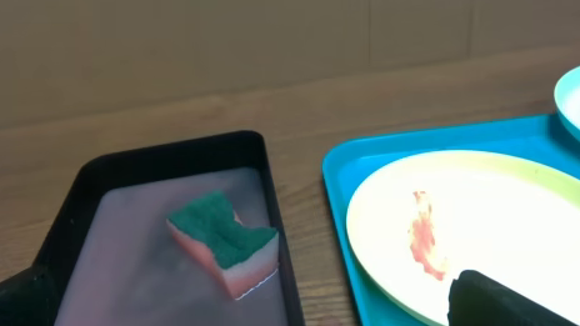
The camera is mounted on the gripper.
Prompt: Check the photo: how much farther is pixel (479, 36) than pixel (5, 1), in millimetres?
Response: around 99 mm

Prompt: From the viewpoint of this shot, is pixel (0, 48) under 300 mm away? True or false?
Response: false

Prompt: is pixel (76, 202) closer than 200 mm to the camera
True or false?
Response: false

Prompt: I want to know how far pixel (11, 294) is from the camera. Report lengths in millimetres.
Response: around 75 mm

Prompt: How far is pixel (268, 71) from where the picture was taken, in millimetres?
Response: around 596 mm

